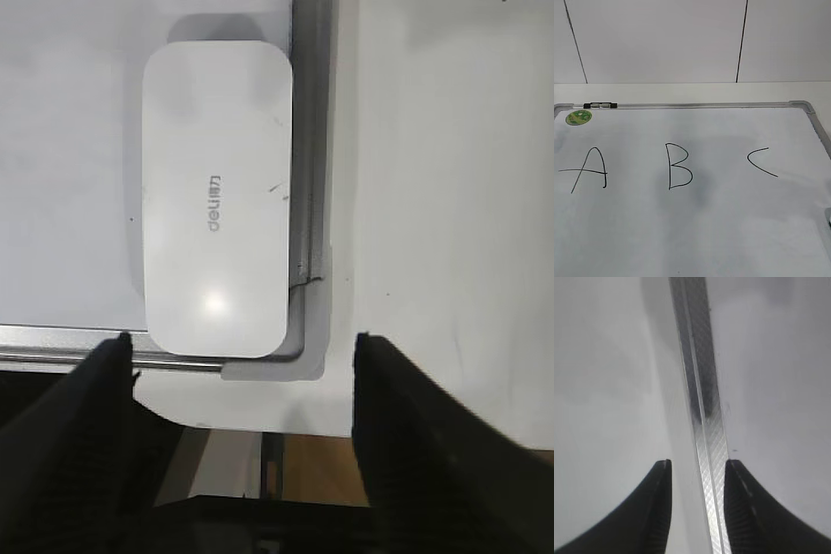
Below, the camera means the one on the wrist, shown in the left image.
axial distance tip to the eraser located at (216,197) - 12.1 cm
